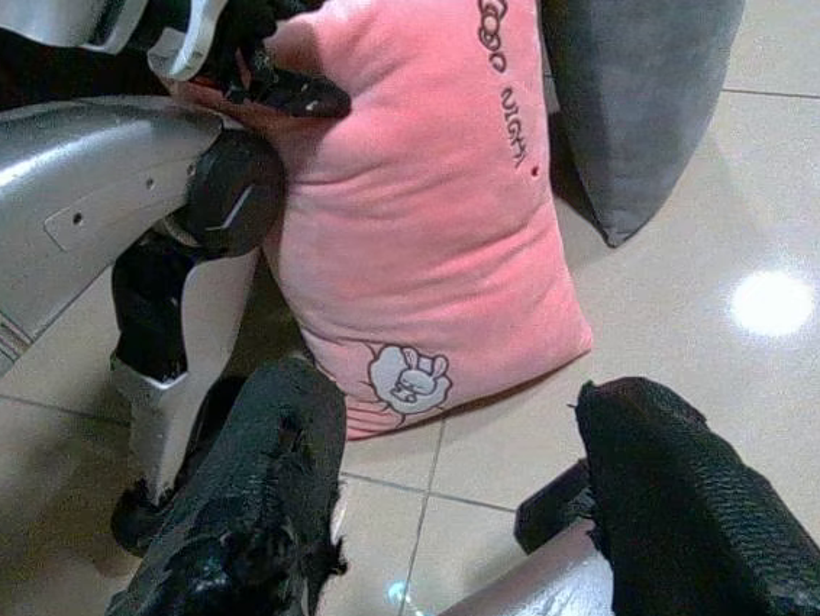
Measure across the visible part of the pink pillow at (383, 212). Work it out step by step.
Actual size ≈ 24.3 cm
Edge pixels: (273, 266), (546, 133)
Size in pixels = √((546 − 273)² + (266 − 133)²) = 304 px
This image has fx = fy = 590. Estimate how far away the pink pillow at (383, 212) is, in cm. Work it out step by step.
Depth = focal length × actual size / size in pixels = 590 × 24.3 / 304 = 47.2 cm
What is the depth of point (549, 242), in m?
0.510
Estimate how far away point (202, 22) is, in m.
0.275
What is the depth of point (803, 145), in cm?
68.5
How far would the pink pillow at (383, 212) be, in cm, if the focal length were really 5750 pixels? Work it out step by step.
Depth = focal length × actual size / size in pixels = 5750 × 24.3 / 304 = 459.6 cm
